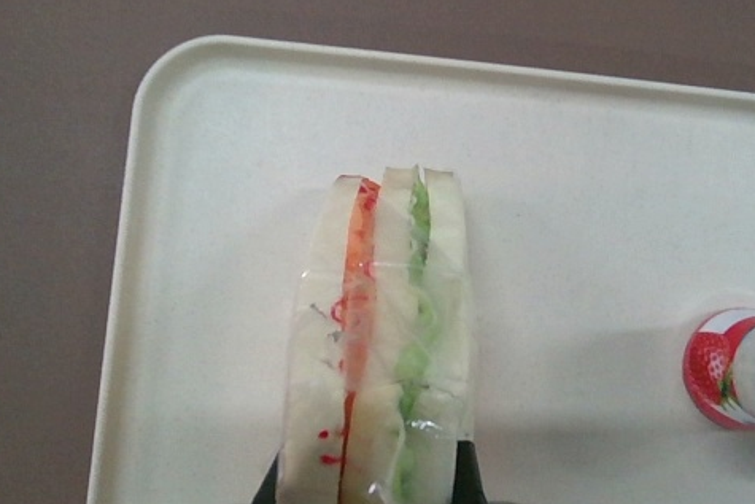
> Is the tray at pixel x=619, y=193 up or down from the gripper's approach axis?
up
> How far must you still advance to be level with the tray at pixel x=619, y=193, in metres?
0.108
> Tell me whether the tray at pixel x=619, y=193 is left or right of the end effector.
right
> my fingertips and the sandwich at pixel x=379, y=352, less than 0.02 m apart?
No.
